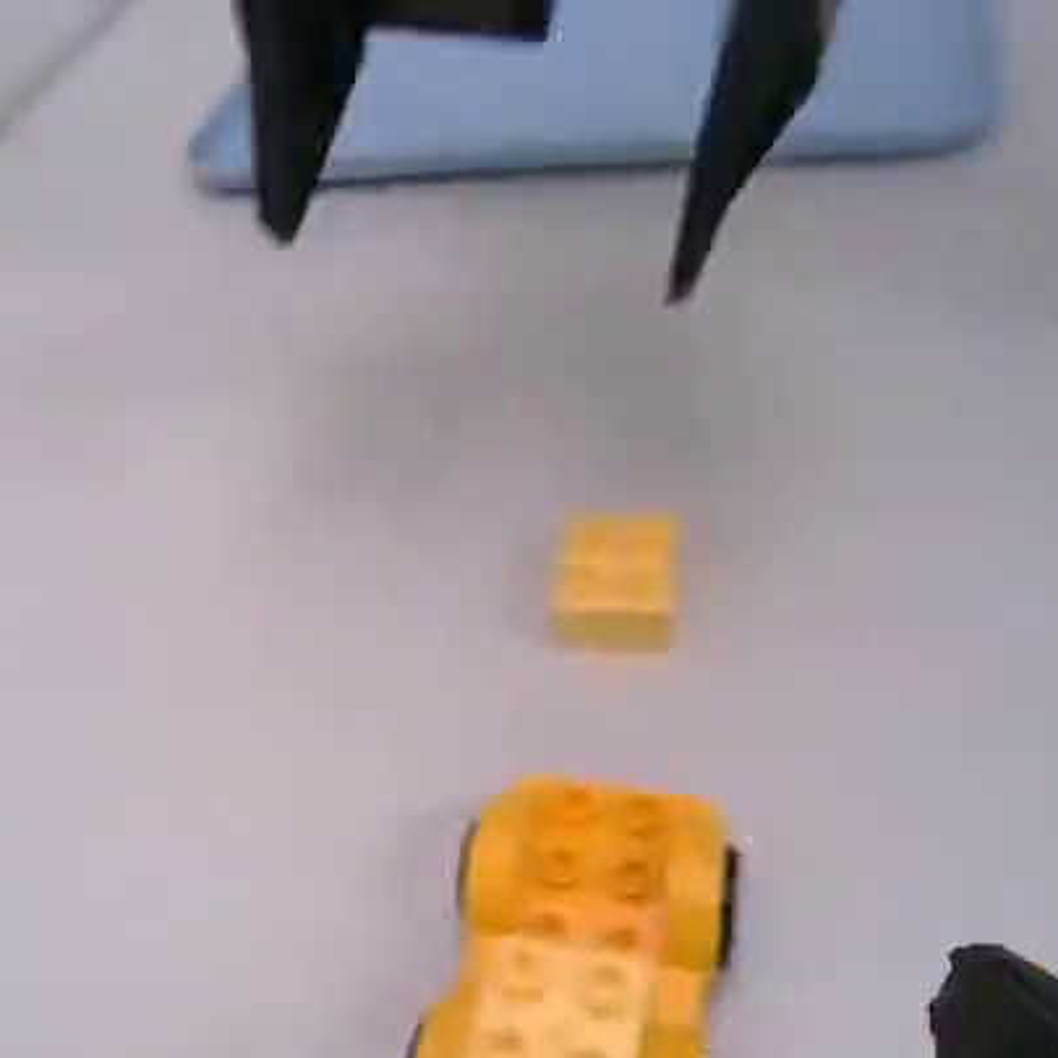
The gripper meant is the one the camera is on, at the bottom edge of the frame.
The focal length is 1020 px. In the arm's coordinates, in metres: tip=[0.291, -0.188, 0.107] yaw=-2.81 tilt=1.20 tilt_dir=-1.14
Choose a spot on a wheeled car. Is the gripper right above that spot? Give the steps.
Wheeled car: pixel (591, 1004)
Going straight down, the gripper lands: below the picture
Error right in the picture ≈ 0.002 m
Error up in the picture ≈ 0.040 m
Picture right, in the arm's axes = (cos(yaw), sin(yaw)) = (cos(-2.81), sin(-2.81)) = (-0.946, -0.326)
Picture up, in the arm's axes = (-sin(yaw), cos(yaw)) = (0.326, -0.946)
Move = error right * picture right + error up * picture up = 0.002 * (-0.946, -0.326) + 0.040 * (0.326, -0.946) = (0.011, -0.038) m
Target = tip + move = (0.291, -0.188) + (0.011, -0.038) = (0.302, -0.226) m
Length of the move = sqrt(0.011^2 + (-0.038)^2) = 0.040 m
Lined up (within 0.02 m)? 0.040 >= 0.02, so no
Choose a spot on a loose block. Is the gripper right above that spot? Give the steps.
Loose block: pixel (617, 578)
Going straight down, the gripper lands: below the picture
Error right in the picture ≈ 0.020 m
Error up in the picture ≈ 0.161 m
Picture right, in the arm's axes = (cos(yaw), sin(yaw)) = (cos(-2.81), sin(-2.81)) = (-0.946, -0.326)
Picture up, in the arm's axes = (-sin(yaw), cos(yaw)) = (0.326, -0.946)
Move = error right * picture right + error up * picture up = 0.020 * (-0.946, -0.326) + 0.161 * (0.326, -0.946) = (0.034, -0.159) m
Target = tip + move = (0.291, -0.188) + (0.034, -0.159) = (0.325, -0.347) m
Length of the move = sqrt(0.034^2 + (-0.159)^2) = 0.163 m
Lined up (within 0.02 m)? 0.163 >= 0.02, so no
